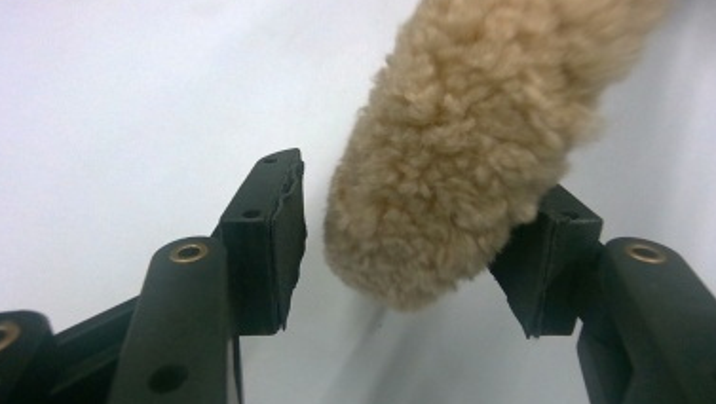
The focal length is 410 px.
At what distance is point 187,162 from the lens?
0.187 m

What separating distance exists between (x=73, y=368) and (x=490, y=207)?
0.075m

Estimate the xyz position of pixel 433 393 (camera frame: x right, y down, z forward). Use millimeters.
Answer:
(23, 59, 125)

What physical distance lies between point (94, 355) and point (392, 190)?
0.059 meters

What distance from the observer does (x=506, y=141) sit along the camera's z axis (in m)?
0.076

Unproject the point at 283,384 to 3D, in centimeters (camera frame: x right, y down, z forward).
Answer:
(-2.3, 5.7, 12.9)

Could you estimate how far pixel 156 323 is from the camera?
0.198 feet

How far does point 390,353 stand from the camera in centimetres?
13.3

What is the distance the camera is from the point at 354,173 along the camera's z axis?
9.1 centimetres

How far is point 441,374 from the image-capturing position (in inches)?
5.05

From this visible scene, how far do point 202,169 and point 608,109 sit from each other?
7.63 inches

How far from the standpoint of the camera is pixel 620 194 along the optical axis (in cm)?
16.6

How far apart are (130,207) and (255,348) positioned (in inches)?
3.34

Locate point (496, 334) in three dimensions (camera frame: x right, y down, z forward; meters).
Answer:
(0.046, 0.044, 0.135)

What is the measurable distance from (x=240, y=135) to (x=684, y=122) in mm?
210

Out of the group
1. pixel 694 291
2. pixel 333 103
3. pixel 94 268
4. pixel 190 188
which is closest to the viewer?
pixel 694 291

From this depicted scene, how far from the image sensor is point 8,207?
0.175m

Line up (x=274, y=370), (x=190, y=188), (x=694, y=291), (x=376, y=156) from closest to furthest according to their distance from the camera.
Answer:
(x=694, y=291) → (x=376, y=156) → (x=274, y=370) → (x=190, y=188)

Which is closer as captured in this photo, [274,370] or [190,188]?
[274,370]

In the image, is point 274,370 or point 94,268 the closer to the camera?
point 274,370

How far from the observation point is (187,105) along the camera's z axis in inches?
8.27

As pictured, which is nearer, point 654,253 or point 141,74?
point 654,253
